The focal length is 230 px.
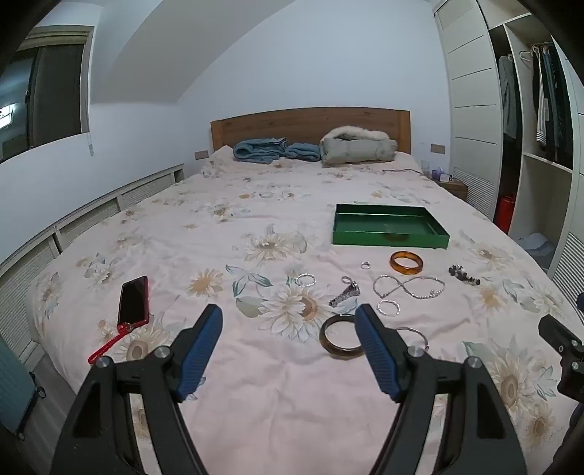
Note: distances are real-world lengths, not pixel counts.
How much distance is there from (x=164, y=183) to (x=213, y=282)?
2035 millimetres

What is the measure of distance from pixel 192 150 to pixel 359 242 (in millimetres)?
2269

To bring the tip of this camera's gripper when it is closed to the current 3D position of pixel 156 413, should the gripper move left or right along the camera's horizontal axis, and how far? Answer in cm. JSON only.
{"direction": "left", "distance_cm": 3.8}

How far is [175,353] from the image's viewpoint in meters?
0.069

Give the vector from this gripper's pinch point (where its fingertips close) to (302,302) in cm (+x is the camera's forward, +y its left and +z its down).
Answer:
(23.2, -2.1, 5.8)

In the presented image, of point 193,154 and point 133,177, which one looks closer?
point 133,177

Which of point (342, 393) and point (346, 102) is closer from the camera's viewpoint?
point (342, 393)

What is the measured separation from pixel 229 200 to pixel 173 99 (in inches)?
73.55

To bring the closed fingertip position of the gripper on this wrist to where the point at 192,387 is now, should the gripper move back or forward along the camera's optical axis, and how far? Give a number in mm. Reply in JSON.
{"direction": "back", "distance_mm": 64}

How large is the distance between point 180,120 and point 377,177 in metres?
2.099

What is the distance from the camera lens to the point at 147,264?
506mm

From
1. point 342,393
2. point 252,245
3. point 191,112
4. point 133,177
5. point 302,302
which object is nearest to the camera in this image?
point 342,393

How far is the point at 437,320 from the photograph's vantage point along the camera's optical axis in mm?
286

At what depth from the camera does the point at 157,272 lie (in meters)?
0.469

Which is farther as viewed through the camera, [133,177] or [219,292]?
[133,177]

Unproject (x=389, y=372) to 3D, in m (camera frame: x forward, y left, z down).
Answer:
(0.066, -0.036, 0.045)

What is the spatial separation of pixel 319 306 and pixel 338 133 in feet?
5.007

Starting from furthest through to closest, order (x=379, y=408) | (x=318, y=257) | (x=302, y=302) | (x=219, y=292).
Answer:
(x=318, y=257)
(x=219, y=292)
(x=302, y=302)
(x=379, y=408)

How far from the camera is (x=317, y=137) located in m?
1.813

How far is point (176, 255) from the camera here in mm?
533

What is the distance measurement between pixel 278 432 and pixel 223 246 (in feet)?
1.489

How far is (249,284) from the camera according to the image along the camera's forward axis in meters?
0.409

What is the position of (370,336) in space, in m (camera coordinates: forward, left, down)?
(0.088, -0.035, 0.039)

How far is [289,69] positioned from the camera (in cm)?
158.1

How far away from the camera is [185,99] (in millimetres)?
1834

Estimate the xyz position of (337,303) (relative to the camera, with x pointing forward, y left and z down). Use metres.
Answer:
(0.355, -0.079, 0.093)

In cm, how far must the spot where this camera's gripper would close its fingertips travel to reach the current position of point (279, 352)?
18.5
